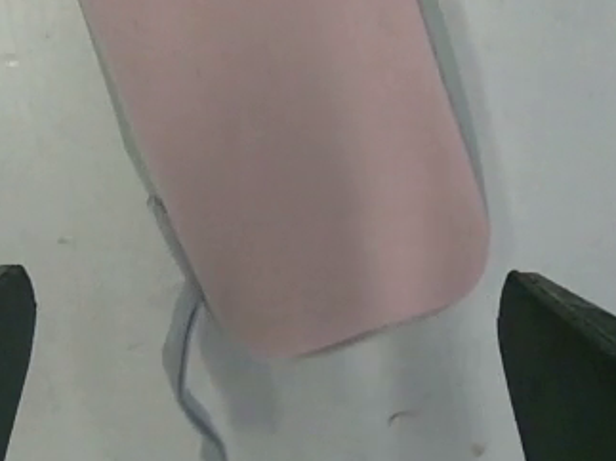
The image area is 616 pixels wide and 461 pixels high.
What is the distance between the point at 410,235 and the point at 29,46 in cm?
11.9

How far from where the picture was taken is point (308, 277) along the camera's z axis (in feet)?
0.627

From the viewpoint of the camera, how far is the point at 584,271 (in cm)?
25.6

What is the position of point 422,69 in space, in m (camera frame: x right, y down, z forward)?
(0.026, -0.036, 0.186)

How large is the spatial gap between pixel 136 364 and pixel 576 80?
156 millimetres

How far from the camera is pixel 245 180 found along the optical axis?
18.5cm

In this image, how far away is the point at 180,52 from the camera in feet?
0.578

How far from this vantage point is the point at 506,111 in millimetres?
240

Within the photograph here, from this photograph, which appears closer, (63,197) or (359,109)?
(359,109)

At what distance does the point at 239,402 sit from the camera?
0.262m

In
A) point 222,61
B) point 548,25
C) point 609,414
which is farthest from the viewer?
point 548,25

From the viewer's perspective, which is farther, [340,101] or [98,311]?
[98,311]

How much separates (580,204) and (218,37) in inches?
5.12

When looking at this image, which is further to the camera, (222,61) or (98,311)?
(98,311)

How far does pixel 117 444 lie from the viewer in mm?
263

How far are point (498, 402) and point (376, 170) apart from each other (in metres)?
0.117

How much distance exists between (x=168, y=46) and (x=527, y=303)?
9.3 centimetres

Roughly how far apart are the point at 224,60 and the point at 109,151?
0.072 meters

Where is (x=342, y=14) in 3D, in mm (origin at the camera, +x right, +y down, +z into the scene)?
(7, -46, 175)

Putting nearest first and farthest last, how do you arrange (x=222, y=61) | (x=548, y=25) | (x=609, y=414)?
1. (x=609, y=414)
2. (x=222, y=61)
3. (x=548, y=25)

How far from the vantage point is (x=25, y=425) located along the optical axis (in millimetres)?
259

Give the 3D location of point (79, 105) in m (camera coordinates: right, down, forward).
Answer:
(-0.065, -0.035, 0.231)

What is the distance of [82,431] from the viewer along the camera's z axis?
26.1 centimetres
